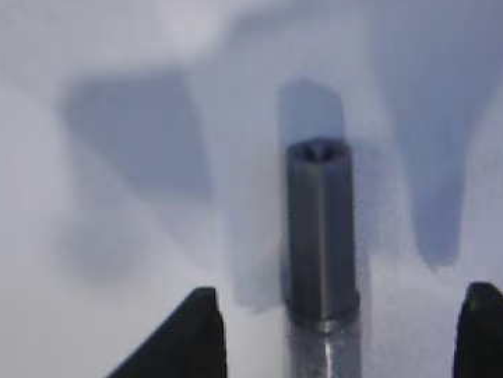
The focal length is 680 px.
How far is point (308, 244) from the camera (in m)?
0.119
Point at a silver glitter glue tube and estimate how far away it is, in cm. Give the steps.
Location: (320, 298)
Opposite edges: (288, 333), (359, 330)
Span in pixels = √((359 - 288)² + (333 - 330)²) = 71 px
True span ≈ 1.3 cm
Depth = focal length × true span / span in pixels = 680 × 1.3 / 71 = 12.5 cm
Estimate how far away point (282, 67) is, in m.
0.118
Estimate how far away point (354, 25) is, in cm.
11.5
